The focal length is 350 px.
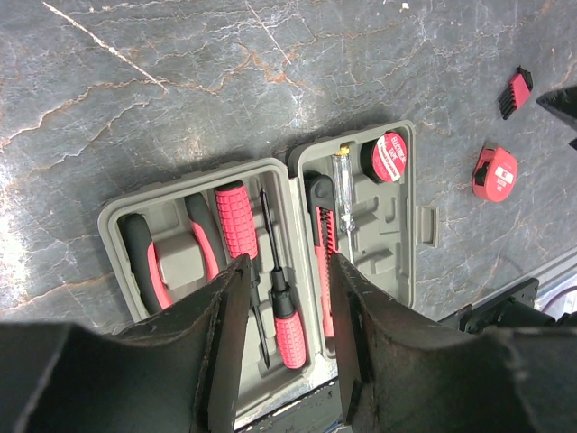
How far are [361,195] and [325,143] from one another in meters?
0.065

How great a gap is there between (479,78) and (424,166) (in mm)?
113

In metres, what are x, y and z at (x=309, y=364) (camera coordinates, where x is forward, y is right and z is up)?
(0.310, 0.014, -0.130)

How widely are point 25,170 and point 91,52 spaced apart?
72mm

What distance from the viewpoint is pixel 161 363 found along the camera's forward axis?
48 mm

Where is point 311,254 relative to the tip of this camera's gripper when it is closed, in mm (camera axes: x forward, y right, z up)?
(129, 16, -10)

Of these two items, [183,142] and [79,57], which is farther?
[183,142]

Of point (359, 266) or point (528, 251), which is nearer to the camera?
point (359, 266)

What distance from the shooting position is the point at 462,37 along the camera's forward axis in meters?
0.338

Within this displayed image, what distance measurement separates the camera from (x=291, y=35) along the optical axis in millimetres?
245

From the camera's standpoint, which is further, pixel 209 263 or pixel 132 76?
pixel 209 263

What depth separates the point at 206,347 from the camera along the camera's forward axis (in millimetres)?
71

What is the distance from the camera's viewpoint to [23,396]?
0.030 m

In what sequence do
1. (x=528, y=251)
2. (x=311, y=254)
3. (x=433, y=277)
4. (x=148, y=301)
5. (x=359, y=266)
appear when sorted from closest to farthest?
1. (x=148, y=301)
2. (x=311, y=254)
3. (x=359, y=266)
4. (x=433, y=277)
5. (x=528, y=251)

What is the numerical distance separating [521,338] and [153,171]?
0.221 meters

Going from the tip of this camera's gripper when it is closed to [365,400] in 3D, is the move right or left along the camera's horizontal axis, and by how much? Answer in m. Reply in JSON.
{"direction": "right", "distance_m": 0.017}

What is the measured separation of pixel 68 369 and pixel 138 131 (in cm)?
20.1

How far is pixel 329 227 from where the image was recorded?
0.936ft

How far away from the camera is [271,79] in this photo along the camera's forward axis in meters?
0.246

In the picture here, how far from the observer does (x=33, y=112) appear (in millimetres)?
181

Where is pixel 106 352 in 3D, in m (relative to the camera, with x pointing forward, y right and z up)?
(0.040, -0.021, -0.015)

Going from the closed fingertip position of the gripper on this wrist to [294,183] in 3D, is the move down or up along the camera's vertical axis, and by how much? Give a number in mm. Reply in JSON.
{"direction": "up", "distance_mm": 44}

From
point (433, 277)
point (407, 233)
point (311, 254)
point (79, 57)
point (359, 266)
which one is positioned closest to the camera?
point (79, 57)

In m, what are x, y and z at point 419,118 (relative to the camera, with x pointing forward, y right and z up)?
(0.336, 0.120, 0.094)

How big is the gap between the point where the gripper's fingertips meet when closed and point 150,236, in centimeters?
10.2

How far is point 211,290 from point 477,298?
0.494 m

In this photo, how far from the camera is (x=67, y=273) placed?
0.688 feet
